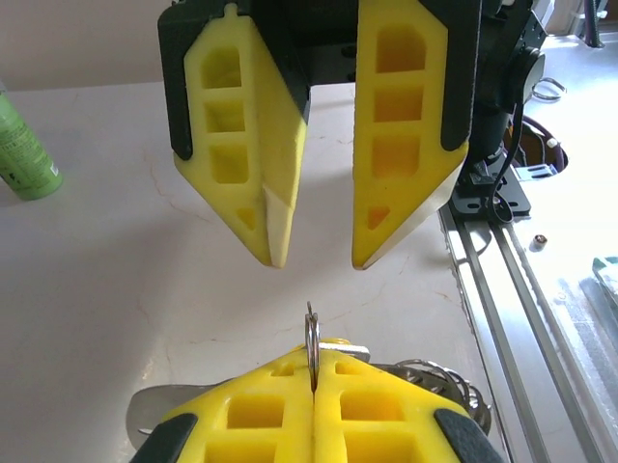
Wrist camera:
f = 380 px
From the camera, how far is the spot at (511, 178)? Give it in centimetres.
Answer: 37.0
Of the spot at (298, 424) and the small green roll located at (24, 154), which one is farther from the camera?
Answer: small green roll located at (24, 154)
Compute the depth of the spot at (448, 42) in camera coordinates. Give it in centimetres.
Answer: 8.1
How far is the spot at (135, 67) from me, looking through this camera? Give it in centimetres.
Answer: 66.5
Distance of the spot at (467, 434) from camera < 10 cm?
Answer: yep
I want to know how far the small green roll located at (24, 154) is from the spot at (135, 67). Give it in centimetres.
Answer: 35.1
